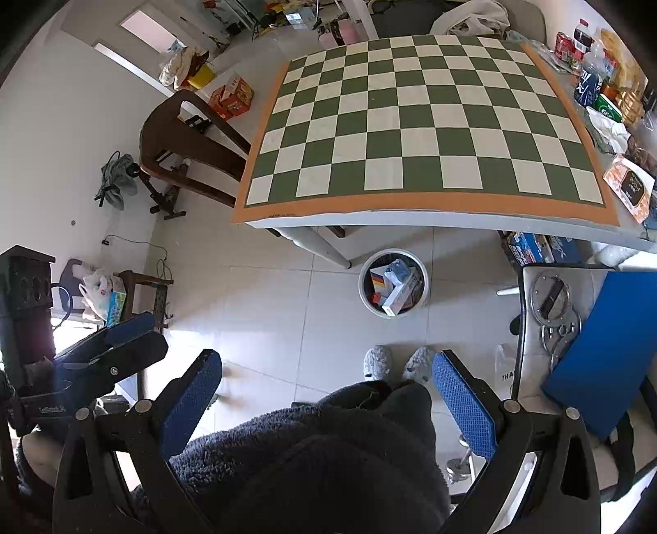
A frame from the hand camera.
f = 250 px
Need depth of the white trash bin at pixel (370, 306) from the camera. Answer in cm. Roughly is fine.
approximately 89 centimeters
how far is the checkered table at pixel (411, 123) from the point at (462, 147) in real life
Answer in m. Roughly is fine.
approximately 0.12 meters
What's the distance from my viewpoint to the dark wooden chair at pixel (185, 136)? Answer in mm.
approximately 788 millimeters
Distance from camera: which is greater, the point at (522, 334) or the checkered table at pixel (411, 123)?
the point at (522, 334)
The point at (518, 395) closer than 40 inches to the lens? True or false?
true
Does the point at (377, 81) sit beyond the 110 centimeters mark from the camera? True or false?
false
